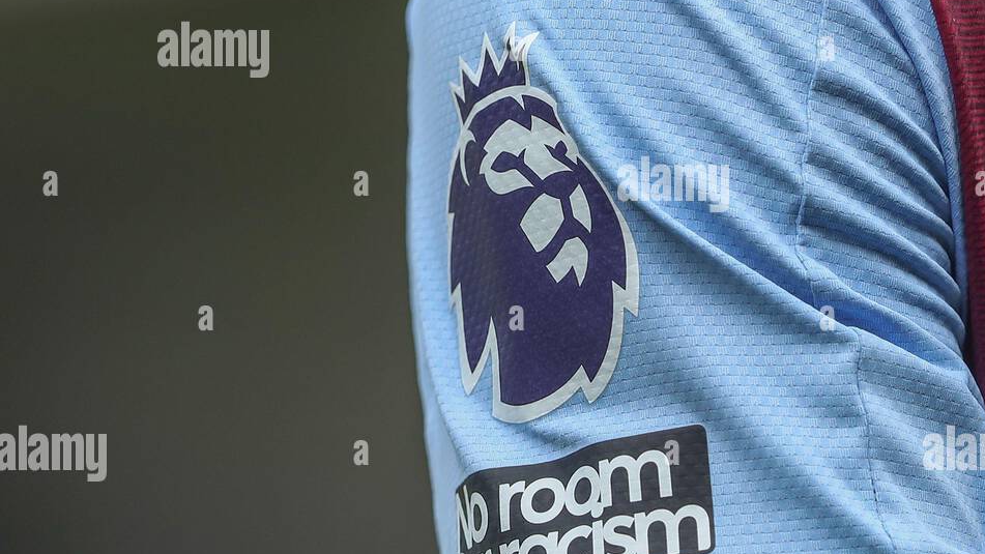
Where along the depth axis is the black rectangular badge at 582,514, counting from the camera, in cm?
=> 36.6 cm
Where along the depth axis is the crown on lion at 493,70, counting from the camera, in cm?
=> 38.4 cm
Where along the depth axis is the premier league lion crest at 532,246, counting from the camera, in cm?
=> 37.8 cm
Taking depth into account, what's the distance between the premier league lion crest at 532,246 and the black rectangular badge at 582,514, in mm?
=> 58 mm
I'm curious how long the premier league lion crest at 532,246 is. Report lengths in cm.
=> 8.0 cm
